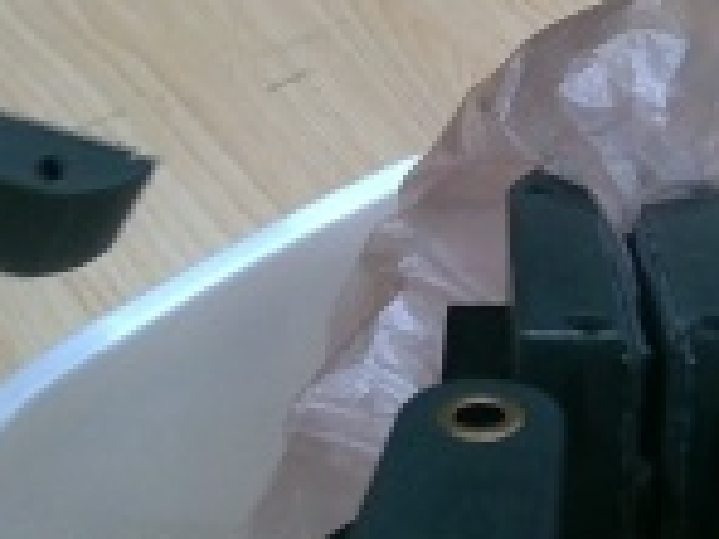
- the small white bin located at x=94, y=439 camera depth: 16.9cm
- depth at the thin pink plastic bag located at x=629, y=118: 10.8cm
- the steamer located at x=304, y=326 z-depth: not in this picture
